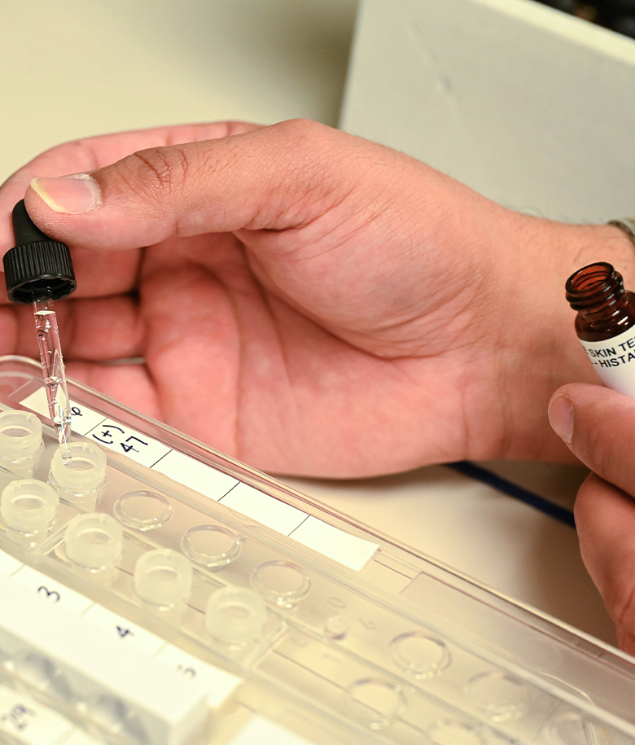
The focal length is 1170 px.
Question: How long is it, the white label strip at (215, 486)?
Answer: 8.2 centimetres.

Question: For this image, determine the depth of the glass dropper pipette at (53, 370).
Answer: 26.9 centimetres.

